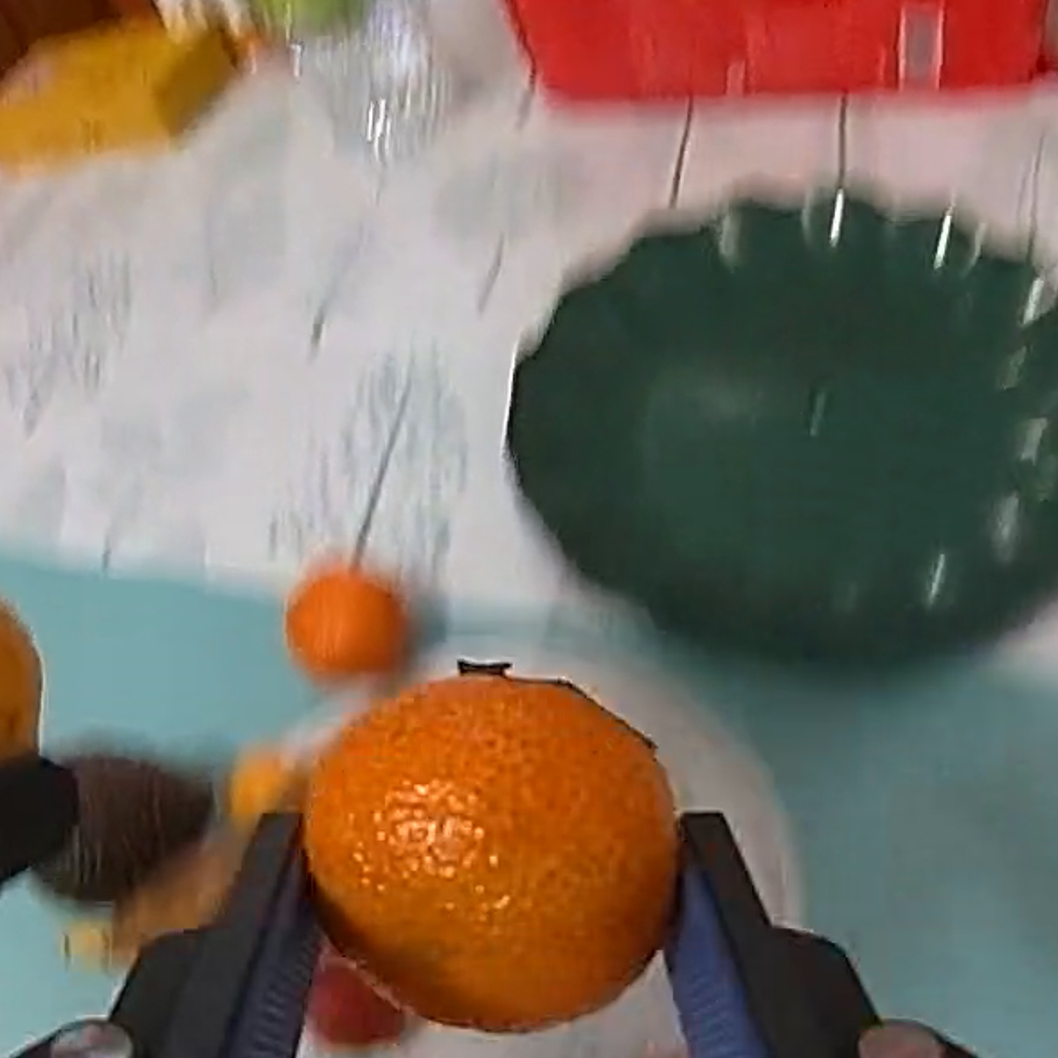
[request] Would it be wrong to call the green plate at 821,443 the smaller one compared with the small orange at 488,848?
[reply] yes
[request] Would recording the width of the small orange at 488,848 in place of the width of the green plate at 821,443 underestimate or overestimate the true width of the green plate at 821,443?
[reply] underestimate
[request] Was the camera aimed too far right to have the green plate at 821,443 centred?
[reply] no
